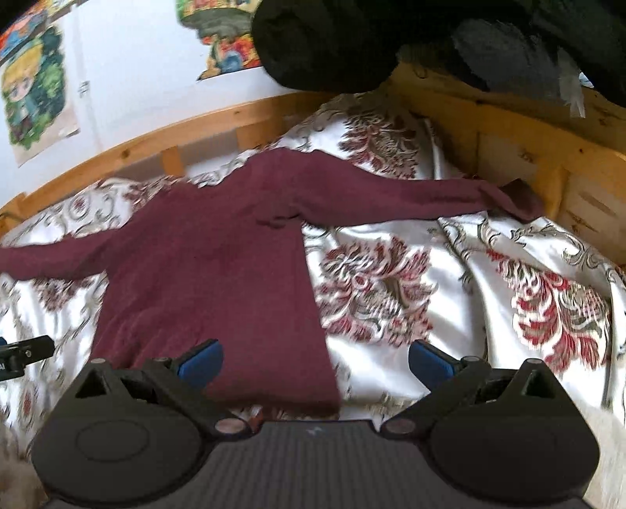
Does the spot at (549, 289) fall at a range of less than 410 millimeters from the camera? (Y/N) Y
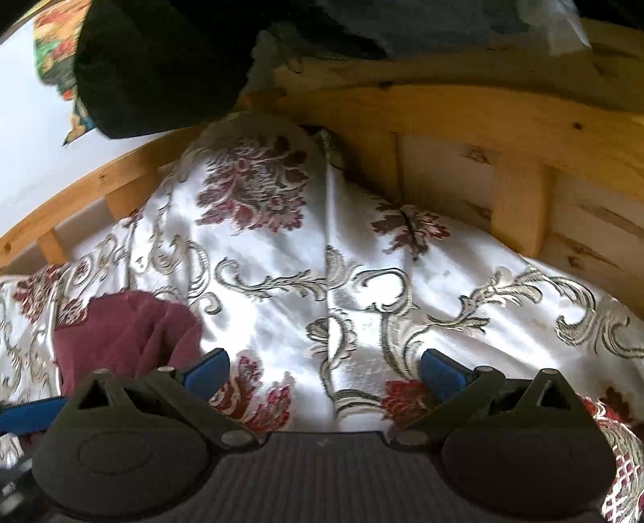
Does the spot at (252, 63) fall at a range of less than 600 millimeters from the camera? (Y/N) Y
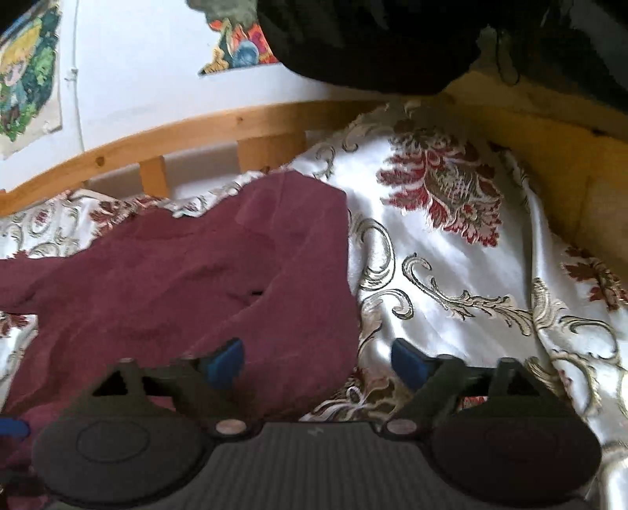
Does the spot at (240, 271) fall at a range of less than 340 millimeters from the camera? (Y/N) Y
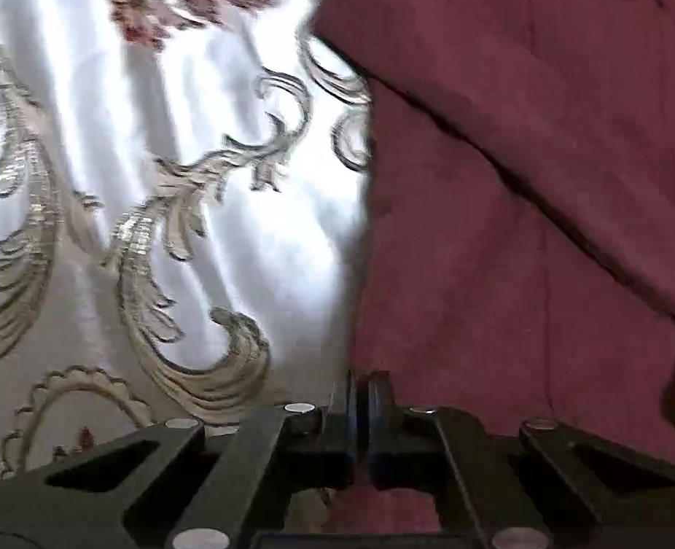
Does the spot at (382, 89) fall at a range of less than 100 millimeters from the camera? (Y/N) N
